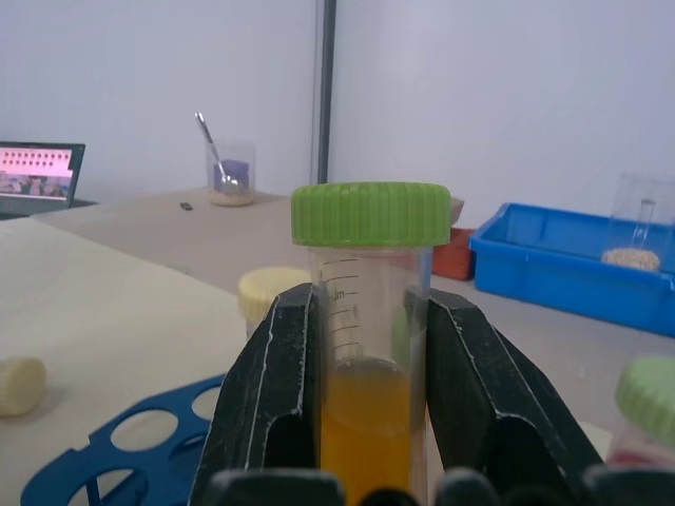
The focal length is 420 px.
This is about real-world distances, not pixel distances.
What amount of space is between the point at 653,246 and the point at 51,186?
1.295 m

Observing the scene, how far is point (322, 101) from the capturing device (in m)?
1.008

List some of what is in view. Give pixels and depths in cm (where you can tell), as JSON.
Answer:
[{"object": "blue rack", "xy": [138, 448]}, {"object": "green cap", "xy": [371, 214], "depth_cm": 7.4}, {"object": "cream cap", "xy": [272, 294]}, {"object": "spoon", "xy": [231, 181], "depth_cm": 75.7}, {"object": "blue tray", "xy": [570, 258]}, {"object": "yellow tube", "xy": [369, 349]}]

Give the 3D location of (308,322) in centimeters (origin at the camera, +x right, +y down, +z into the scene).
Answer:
(-0.5, 1.3, 7.7)

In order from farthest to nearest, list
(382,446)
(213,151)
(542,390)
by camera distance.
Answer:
(213,151), (382,446), (542,390)

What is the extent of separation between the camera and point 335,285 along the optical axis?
0.081 m

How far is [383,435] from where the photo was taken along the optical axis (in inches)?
3.24

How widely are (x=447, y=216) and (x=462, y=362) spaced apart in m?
0.028

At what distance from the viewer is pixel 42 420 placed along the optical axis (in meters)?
0.246

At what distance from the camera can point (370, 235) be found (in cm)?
7.4

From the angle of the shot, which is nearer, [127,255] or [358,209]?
[358,209]

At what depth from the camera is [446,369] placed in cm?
7.4

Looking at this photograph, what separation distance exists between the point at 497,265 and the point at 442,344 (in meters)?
0.378

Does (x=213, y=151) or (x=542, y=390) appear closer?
(x=542, y=390)

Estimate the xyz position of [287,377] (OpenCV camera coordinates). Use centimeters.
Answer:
(-0.7, 1.9, 6.1)

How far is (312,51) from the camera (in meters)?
0.984

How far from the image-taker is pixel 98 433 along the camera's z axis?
0.581 feet
